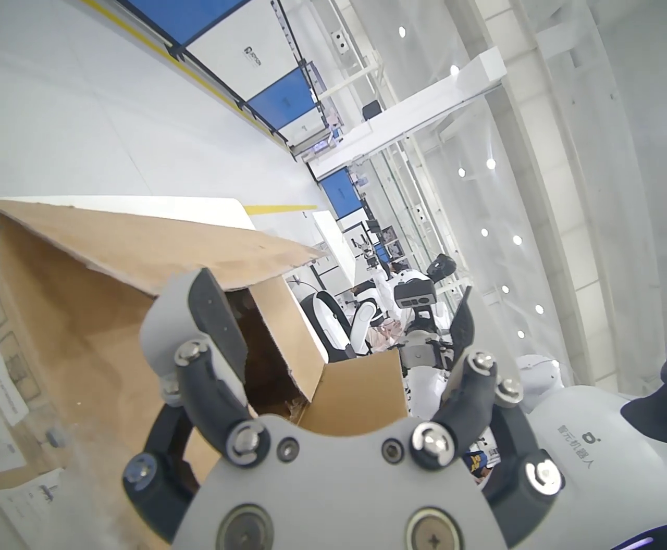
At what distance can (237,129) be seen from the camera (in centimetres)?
297.0

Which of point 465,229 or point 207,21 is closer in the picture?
point 207,21

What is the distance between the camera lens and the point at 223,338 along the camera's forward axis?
0.091 meters

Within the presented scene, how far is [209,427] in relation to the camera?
6.3 cm

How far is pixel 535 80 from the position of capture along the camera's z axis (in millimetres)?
3949

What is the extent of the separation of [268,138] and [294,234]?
6.399 feet

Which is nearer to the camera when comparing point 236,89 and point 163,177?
point 163,177

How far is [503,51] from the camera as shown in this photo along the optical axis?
3855 millimetres

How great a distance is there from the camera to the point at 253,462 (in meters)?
0.054

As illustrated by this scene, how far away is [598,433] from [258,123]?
483.0 cm

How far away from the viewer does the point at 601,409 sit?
1.287 feet

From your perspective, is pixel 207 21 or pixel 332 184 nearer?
pixel 207 21

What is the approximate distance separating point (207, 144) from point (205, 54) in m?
1.131

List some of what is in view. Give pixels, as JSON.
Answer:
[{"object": "box", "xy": [78, 312]}]

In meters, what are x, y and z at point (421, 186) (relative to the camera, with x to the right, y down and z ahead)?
(2.158, -2.379, 6.685)

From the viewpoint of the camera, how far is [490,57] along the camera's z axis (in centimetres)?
390.8

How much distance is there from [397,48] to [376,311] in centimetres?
608.4

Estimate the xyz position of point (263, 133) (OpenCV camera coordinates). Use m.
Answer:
(-1.270, -2.318, 3.990)
